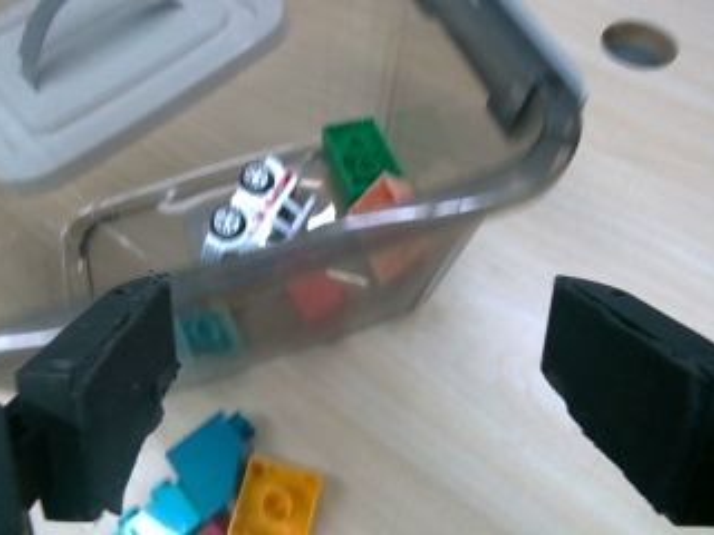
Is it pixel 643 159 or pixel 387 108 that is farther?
pixel 643 159

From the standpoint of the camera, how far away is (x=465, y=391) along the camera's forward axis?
0.789 feet

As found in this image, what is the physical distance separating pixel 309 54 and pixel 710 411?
13.25 inches

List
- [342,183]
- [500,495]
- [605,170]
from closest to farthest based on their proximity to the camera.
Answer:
[500,495] < [342,183] < [605,170]

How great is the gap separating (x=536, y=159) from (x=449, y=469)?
14.9 centimetres

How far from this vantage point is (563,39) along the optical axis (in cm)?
35.6

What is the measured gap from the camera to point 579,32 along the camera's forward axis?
360 millimetres

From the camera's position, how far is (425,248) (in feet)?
0.584

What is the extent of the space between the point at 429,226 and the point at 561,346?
0.159 ft

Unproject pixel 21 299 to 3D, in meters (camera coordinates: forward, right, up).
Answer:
(0.254, -0.187, -0.018)

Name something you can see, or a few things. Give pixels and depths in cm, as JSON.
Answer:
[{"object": "white toy car", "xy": [255, 208], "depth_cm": 23.3}, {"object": "yellow brick", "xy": [277, 500], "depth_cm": 20.0}, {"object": "green brick", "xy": [358, 154], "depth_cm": 27.1}, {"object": "wooden table", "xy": [648, 190], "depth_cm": 29.8}]

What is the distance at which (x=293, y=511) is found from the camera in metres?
0.200

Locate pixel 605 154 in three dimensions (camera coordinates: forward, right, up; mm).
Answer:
(309, 151, 69)

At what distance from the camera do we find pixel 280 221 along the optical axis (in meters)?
0.236

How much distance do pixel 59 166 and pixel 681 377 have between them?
32.6cm

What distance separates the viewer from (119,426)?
0.231 feet

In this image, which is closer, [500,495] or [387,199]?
[500,495]

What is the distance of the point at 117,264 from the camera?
26.6cm
